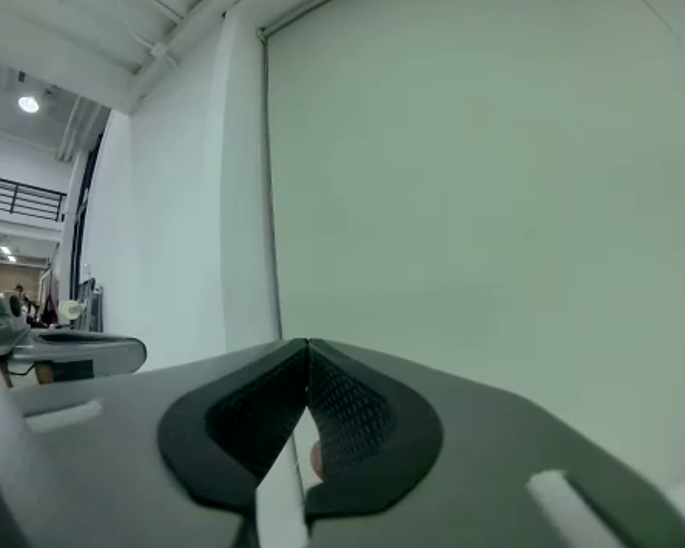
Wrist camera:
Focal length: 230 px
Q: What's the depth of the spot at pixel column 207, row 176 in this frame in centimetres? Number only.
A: 54.8
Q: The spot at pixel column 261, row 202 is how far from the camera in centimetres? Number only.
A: 67.9
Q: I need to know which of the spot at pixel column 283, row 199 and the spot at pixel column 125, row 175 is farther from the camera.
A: spot at pixel column 125, row 175
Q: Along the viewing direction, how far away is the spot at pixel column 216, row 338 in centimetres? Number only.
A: 53.0
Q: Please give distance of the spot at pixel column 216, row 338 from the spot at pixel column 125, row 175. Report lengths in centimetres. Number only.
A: 128.3
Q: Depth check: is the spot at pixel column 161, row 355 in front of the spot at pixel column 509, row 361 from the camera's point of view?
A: No
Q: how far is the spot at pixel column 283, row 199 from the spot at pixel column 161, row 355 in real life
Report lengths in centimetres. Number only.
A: 74.3
